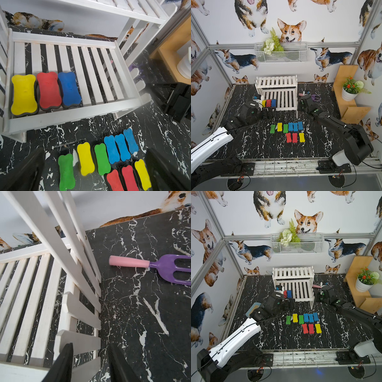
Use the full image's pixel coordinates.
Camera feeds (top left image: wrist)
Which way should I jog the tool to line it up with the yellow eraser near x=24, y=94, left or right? left
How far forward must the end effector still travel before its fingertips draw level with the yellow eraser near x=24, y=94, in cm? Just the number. 9.1
